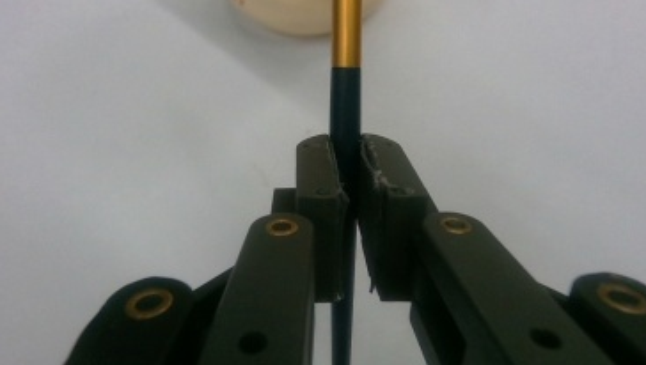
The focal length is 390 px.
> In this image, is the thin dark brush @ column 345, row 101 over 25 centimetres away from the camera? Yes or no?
no
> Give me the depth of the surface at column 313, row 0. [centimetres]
19.6 centimetres
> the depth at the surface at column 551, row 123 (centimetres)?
21.0 centimetres
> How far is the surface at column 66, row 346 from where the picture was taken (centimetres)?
15.7 centimetres
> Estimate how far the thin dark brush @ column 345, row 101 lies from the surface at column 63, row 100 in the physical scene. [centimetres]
17.5 centimetres
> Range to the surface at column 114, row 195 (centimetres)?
18.1 centimetres
